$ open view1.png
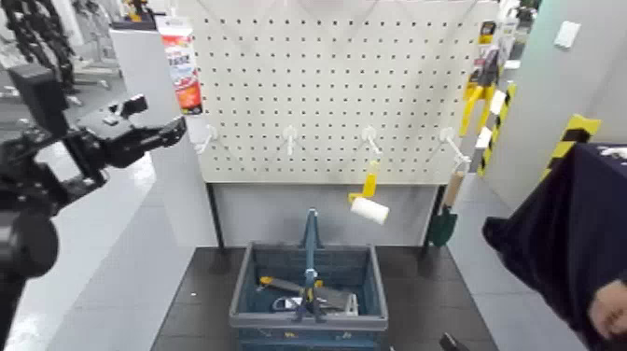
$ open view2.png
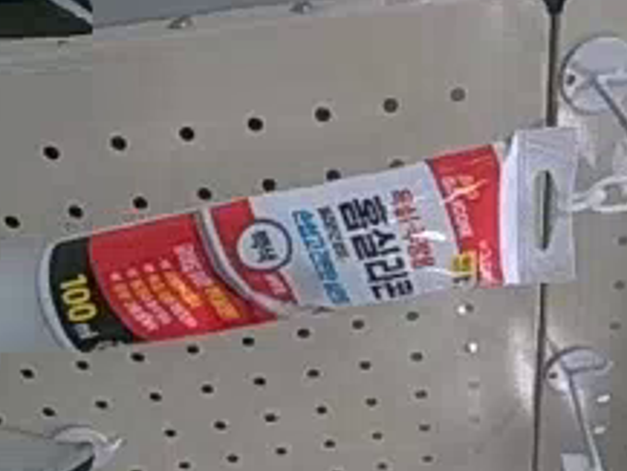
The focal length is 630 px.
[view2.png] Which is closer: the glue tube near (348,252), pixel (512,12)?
glue tube near (348,252)

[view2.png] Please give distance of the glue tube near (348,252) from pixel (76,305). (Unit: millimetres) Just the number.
80

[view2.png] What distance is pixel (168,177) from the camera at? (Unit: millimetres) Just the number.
282

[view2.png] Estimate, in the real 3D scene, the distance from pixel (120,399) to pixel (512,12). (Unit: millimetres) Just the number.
277

